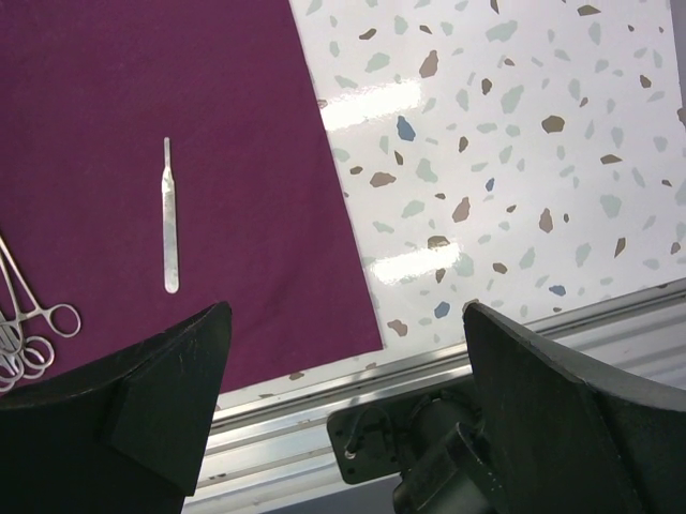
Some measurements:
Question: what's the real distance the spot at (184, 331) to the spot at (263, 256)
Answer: About 24.2cm

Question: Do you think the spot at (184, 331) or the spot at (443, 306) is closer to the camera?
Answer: The spot at (184, 331)

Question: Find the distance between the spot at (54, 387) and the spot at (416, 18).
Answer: About 34.6cm

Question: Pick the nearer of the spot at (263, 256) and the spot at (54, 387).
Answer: The spot at (54, 387)

